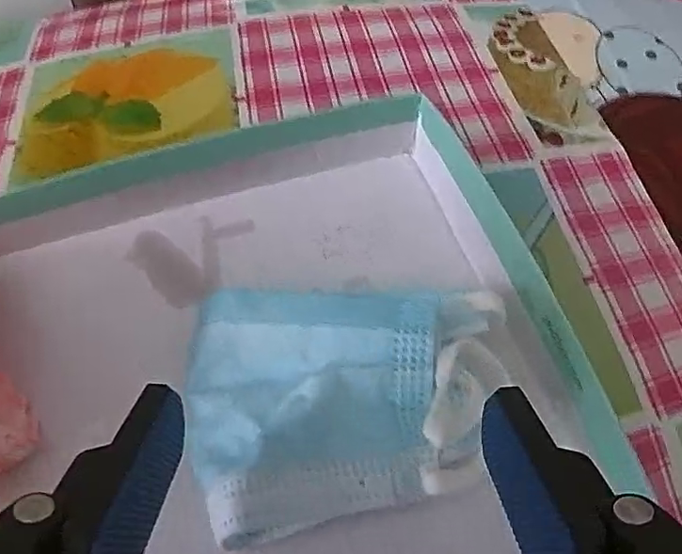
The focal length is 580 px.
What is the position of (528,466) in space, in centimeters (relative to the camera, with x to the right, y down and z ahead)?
(2.9, 3.0, 8.4)

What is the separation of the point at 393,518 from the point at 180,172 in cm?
14.5

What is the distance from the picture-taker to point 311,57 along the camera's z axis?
274 mm

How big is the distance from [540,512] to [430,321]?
8.9cm

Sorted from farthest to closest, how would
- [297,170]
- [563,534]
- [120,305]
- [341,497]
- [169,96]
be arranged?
[169,96], [297,170], [120,305], [341,497], [563,534]

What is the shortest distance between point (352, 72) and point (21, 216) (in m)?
0.167

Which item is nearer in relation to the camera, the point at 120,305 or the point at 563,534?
the point at 563,534

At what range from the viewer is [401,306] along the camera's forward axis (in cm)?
16.8

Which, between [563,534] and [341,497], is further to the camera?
[341,497]

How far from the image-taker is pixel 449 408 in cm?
15.5

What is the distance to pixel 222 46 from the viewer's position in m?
0.278

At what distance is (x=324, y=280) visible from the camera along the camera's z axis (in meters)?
0.206

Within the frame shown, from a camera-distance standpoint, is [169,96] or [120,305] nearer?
[120,305]

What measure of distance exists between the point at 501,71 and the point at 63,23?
25.6cm

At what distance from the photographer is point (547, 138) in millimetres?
248

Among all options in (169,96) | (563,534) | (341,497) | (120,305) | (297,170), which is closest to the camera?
(563,534)

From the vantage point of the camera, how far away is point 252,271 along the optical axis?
207 mm

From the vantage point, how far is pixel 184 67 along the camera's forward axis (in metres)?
0.270

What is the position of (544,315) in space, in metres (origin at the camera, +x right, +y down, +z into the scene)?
(0.064, 0.013, 0.173)

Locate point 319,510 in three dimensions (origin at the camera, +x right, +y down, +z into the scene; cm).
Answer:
(-0.6, 6.3, 14.7)

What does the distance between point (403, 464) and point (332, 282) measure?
7.4cm

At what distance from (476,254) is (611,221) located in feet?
0.225

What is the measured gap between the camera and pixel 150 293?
203mm
